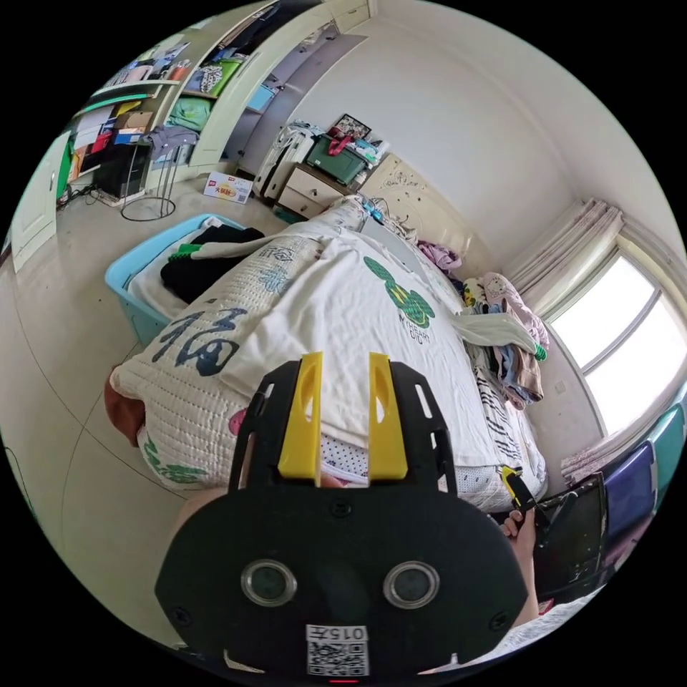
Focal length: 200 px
(1) Is the spot at [300, 182] less than 100 in from the camera?
Solution: Yep
(2) How far back from the lens is the spot at [357, 270] in inches?
Solution: 18.8 in
(3) I need the actual distance from the spot at [348, 260] to the spot at [380, 175], not the on-screen one. Give it in inches.
Solution: 79.0 in
(4) What distance separates the spot at [475, 408] from the camera in inches?
Solution: 17.7 in
(5) Which is nearest the camera out of the spot at [271, 454] and the spot at [348, 260]?
Solution: The spot at [271, 454]
(6) What's the distance from my viewpoint to the spot at [408, 394] in inches?
Solution: 3.5 in
